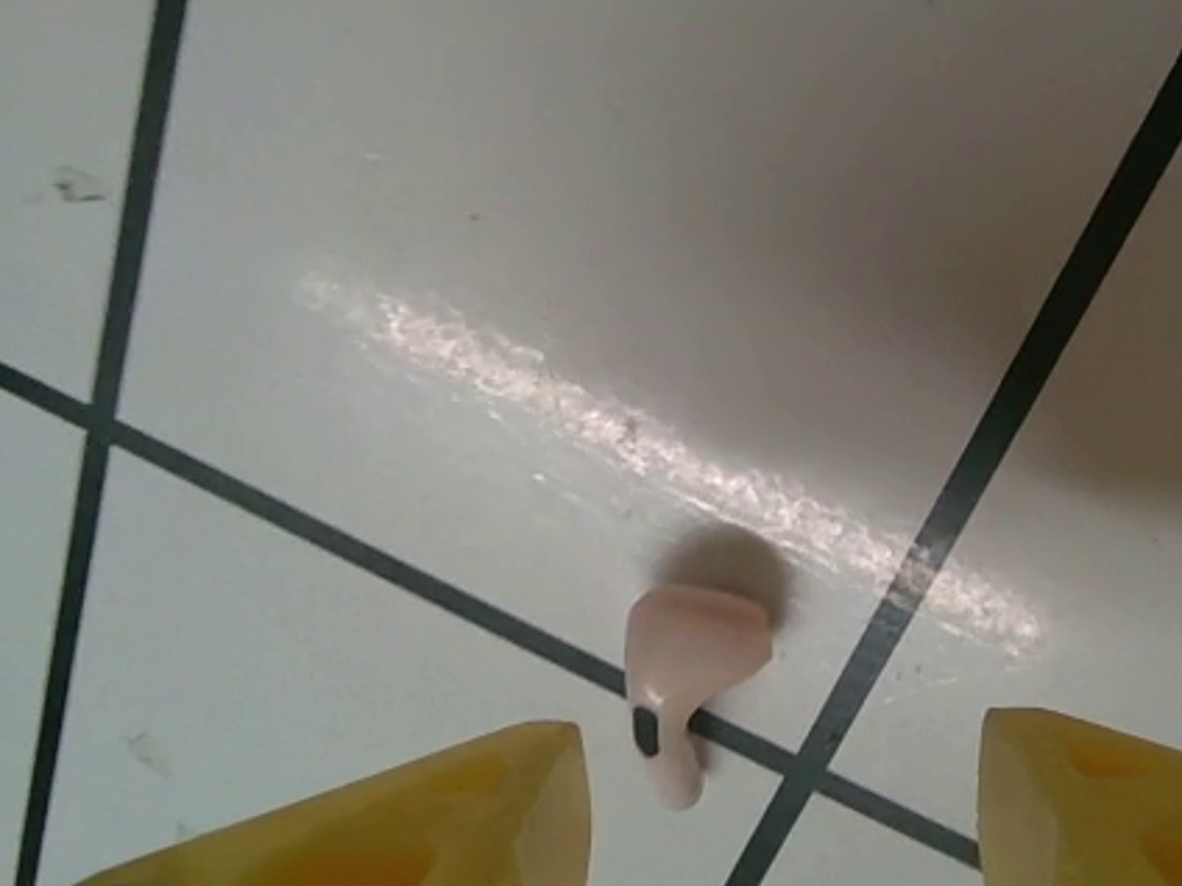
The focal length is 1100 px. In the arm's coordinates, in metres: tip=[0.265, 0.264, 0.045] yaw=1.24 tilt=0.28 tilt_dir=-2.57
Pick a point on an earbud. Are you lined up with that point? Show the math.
Earbud: pixel (695, 642)
Spot straight below the gripper: (841, 585)
Error right in the picture ~ -0.015 m
Error up in the picture ~ -0.005 m
Picture right, in the arm's axes = (cos(yaw), sin(yaw)) = (cos(1.24), sin(1.24)) = (0.325, 0.946)
Picture up, in the arm's axes = (-sin(yaw), cos(yaw)) = (-0.946, 0.325)
Move = error right * picture right + error up * picture up = -0.015 * (0.325, 0.946) + (-0.005) * (-0.946, 0.325) = (0.000, -0.016) m
Goal = tip + move = (0.265, 0.264) + (0.000, -0.016) = (0.265, 0.248) m
Length of the move = sqrt(0.000**2 + (-0.016)**2) = 0.016 m
Lined up (within 0.02 m)? 0.016 < 0.02, so yes
